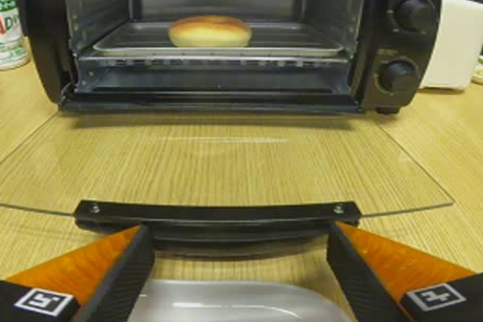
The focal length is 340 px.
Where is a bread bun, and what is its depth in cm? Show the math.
Location: (209, 30)
Edges: (167, 31), (251, 31)
Size in the image = 251 − 167 = 84 px
Physical size ≈ 8.0 cm
Depth = focal length × physical size / size in the image = 340 × 8.0 / 84 = 32.4 cm
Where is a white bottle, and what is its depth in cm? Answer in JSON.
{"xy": [5, 23], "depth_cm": 42.3}
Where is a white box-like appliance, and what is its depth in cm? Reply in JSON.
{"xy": [459, 41], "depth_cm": 36.7}
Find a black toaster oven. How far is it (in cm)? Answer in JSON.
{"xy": [408, 39], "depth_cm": 26.2}
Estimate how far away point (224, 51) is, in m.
0.304
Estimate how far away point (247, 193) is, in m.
0.230
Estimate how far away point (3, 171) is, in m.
0.229
